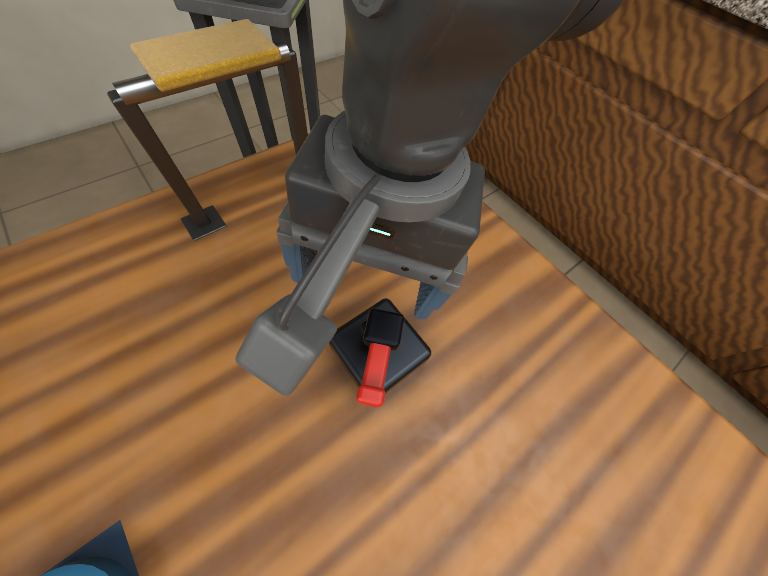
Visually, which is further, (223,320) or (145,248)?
(145,248)

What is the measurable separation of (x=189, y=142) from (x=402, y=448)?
189.5cm

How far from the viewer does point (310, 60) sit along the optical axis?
675mm

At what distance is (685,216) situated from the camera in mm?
1041

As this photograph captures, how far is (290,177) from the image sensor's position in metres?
0.14

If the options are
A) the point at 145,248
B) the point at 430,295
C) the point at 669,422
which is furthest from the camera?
the point at 145,248

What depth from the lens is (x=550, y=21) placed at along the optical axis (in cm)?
9.0

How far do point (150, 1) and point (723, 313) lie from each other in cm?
269.3

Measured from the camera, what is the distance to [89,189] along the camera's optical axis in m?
1.41

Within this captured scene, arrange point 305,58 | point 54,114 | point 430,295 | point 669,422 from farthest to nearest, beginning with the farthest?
1. point 54,114
2. point 305,58
3. point 669,422
4. point 430,295

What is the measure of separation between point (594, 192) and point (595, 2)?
4.635ft

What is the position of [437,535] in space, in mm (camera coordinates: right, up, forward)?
(52, -239, 296)

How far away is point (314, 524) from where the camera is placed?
11.47 inches

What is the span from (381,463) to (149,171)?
5.897ft

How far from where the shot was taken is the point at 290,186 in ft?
0.47

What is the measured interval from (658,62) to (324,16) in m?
1.83

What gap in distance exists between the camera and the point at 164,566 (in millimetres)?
269

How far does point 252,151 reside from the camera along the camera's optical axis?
2.477 ft

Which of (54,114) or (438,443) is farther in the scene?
(54,114)

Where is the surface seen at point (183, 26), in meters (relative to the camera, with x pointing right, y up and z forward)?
(-1.000, 1.305, 1.526)

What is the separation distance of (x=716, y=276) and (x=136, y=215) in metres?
1.63

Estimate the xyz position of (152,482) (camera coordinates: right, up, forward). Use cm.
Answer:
(-22.4, -18.8, 29.5)

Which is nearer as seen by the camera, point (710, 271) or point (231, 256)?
point (231, 256)
